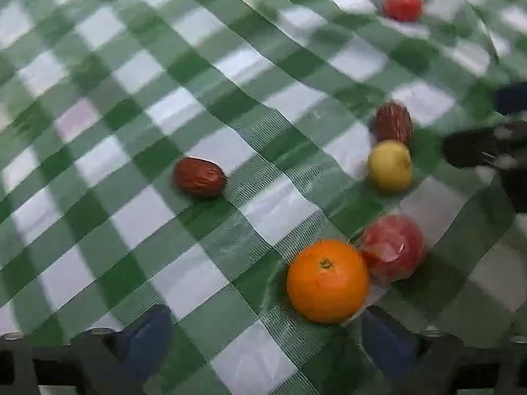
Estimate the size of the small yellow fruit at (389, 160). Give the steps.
Physical size ≈ 2.9 cm
Endpoints: (386, 140), (394, 193)
Size in the image = √((394 - 386)² + (193 - 140)²) = 54 px
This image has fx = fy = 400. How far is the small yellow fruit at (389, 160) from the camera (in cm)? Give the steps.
Distance from the camera = focal length × physical size / size in the image = 400 × 2.9 / 54 = 21.5 cm
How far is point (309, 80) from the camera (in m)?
0.263
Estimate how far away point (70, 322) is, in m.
0.203
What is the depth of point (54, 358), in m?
0.082
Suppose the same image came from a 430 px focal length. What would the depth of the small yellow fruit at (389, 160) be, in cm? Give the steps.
Distance from the camera = focal length × physical size / size in the image = 430 × 2.9 / 54 = 23.1 cm
